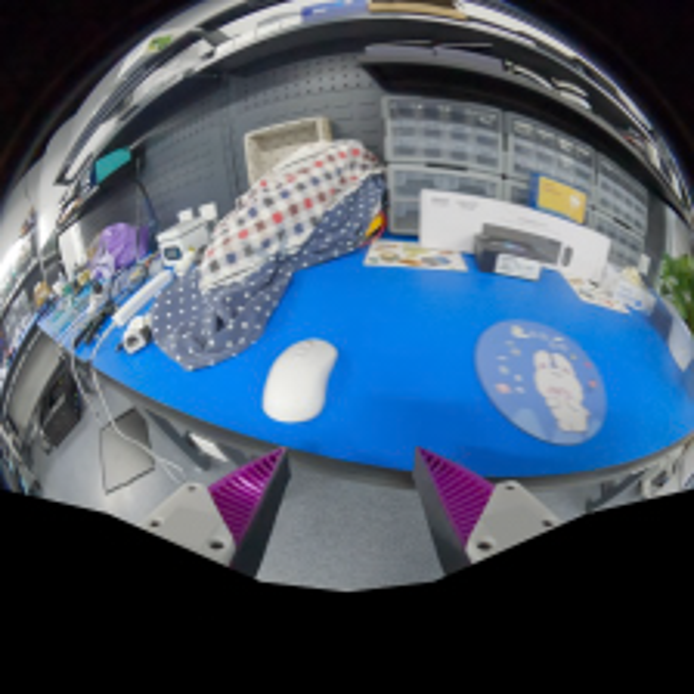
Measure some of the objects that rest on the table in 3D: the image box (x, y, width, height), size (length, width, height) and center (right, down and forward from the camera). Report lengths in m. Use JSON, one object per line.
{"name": "white computer mouse", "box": [263, 338, 75, 83], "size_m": [0.103, 0.062, 0.031], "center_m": [-0.049, 0.033, 0.293]}

